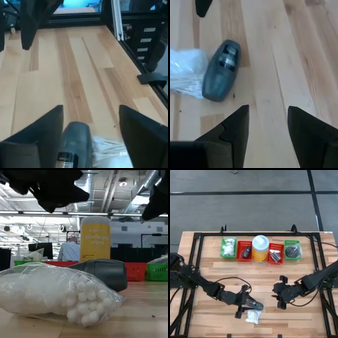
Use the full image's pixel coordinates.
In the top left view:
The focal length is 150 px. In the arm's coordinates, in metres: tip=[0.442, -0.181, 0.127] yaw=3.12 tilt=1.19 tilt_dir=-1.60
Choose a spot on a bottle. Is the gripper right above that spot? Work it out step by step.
Bottle: at (74, 144)
Spot straight below the gripper: (88, 163)
Offset right in the image ~ -0.016 m
Offset up in the image ~ 0.019 m
Image right, in the arm's axes = (cos(yaw), sin(yaw)) = (cos(3.12), sin(3.12)) = (-1.000, 0.022)
Image up, in the arm's axes = (-sin(yaw), cos(yaw)) = (-0.022, -1.000)
Move = offset right * image right + offset up * image up = -0.016 * (-1.000, 0.022) + 0.019 * (-0.022, -1.000) = (0.016, -0.019) m
Goal = tip + move = (0.442, -0.181) + (0.016, -0.019) = (0.458, -0.200) m
Distance to move = sqrt(0.016**2 + (-0.019)**2) = 0.025 m
Lined up (within 0.02 m)? 0.025 >= 0.02, so no
